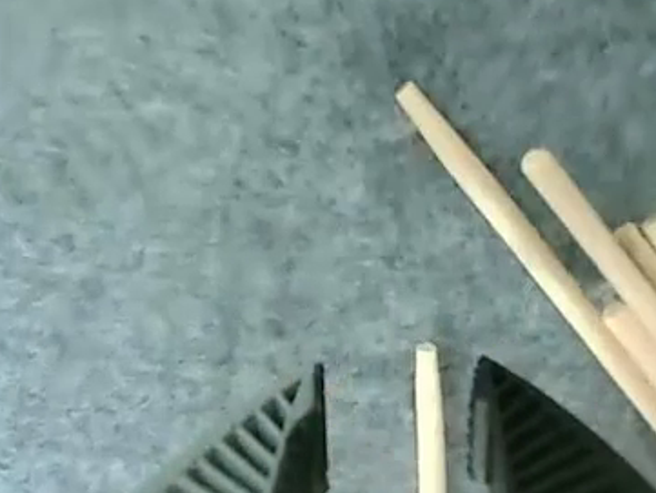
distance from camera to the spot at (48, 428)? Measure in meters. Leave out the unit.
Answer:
0.176
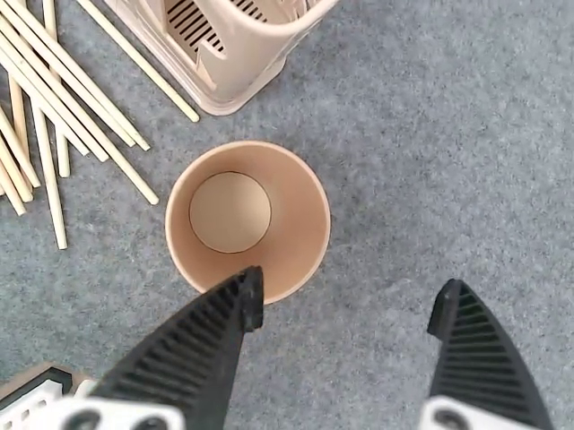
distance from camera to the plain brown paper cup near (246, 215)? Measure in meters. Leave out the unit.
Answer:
0.266
